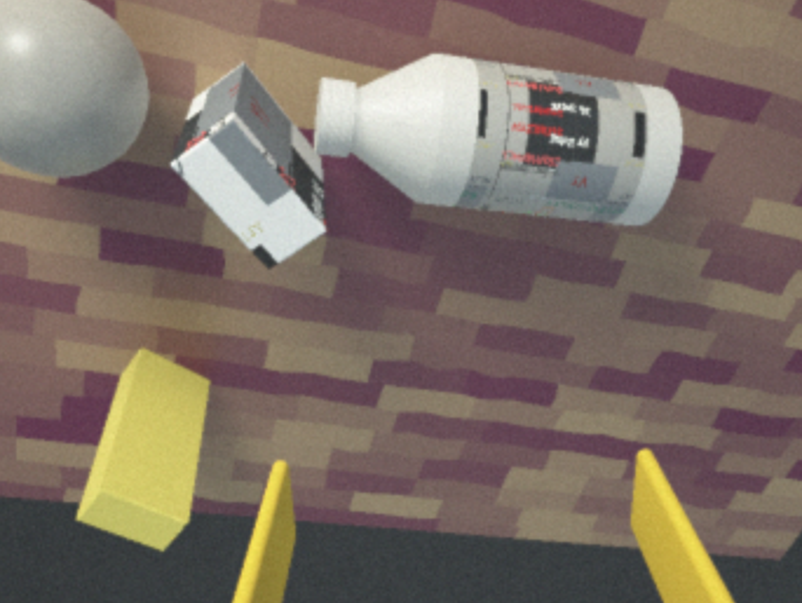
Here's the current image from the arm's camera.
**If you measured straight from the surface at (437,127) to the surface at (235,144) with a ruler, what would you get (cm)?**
About 7.5cm

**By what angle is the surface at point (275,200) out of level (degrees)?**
About 0°

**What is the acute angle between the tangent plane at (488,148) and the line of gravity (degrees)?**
About 80°

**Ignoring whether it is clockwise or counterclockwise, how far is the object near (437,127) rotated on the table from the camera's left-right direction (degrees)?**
About 9°

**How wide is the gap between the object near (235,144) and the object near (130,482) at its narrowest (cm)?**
About 11.0cm

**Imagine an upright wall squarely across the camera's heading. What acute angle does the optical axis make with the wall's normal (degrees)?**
About 57°

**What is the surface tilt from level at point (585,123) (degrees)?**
About 38°

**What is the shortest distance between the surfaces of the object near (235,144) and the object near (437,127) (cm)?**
About 0.6cm

